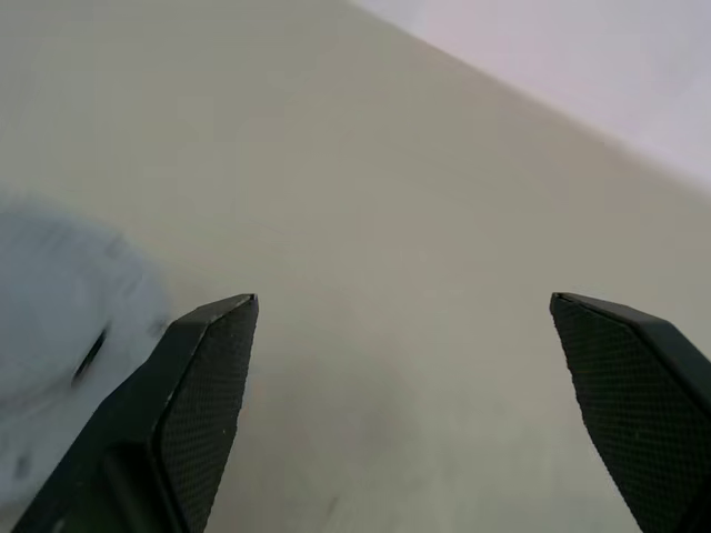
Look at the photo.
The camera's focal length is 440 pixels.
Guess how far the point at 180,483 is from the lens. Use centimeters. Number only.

6.2

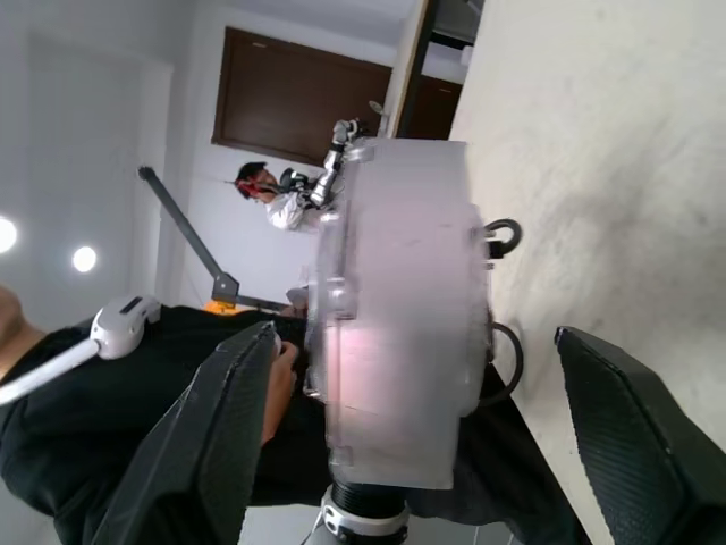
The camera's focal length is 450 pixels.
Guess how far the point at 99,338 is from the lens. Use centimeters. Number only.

70.2

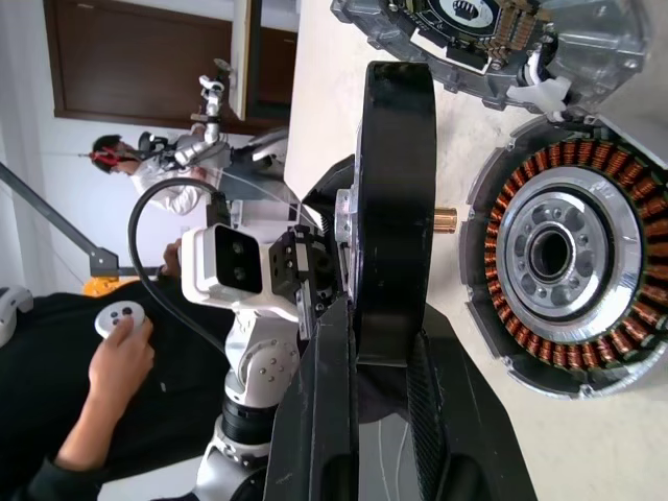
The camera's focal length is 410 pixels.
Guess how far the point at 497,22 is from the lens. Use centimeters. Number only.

11.8

